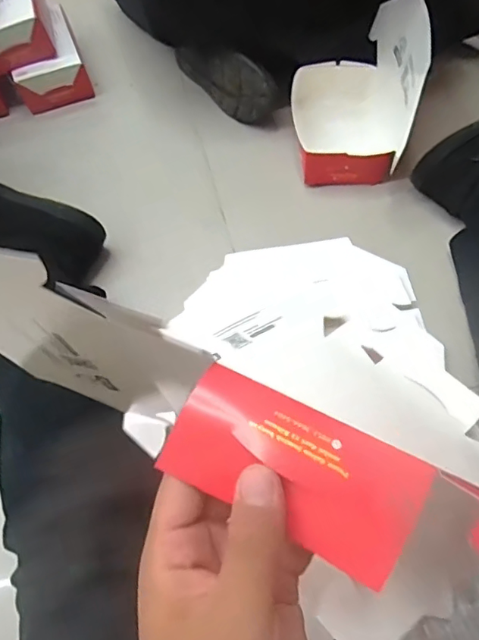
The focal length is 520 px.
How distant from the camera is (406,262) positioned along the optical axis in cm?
68.3

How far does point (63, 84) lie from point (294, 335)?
0.58 metres

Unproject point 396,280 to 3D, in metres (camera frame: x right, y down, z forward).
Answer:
(0.199, -0.050, 0.660)

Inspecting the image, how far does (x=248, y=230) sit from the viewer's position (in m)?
0.72

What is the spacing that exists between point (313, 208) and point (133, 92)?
40.4 centimetres

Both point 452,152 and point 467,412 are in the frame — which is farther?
point 452,152

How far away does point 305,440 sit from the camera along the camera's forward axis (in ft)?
0.74

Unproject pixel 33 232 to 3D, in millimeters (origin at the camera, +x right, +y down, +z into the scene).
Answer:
(-253, -107, 637)

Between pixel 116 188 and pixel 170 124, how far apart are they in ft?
0.50

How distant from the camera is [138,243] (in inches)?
29.03

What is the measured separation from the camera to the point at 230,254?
27.68 inches

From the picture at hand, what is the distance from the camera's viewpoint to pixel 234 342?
537mm

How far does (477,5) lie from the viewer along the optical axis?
843 millimetres

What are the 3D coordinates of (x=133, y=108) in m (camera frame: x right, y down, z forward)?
(-0.180, -0.359, 0.889)

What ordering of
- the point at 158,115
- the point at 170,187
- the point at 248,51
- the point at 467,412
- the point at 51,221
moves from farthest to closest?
the point at 158,115
the point at 170,187
the point at 248,51
the point at 51,221
the point at 467,412

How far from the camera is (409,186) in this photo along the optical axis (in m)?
0.72

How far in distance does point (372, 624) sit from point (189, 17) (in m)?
0.73

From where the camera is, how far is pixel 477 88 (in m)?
0.83

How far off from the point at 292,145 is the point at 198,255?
0.749 feet

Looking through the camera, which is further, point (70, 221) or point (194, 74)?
point (194, 74)

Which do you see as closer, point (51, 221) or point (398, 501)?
point (398, 501)

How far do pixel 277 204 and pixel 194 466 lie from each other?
56.3 centimetres

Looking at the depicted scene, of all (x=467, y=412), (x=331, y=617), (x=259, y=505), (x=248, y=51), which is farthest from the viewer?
(x=248, y=51)
